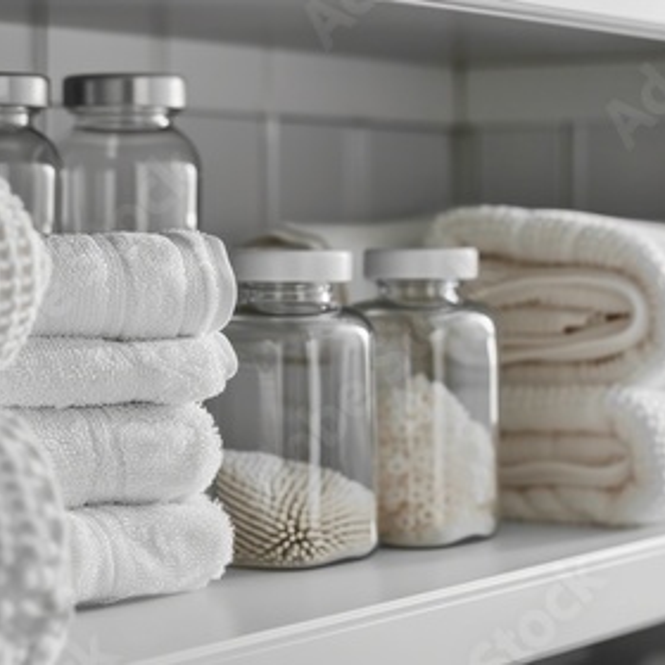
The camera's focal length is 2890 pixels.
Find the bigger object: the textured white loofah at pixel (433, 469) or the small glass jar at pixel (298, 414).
the small glass jar
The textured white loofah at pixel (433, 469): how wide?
approximately 6 cm
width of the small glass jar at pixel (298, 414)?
approximately 8 cm
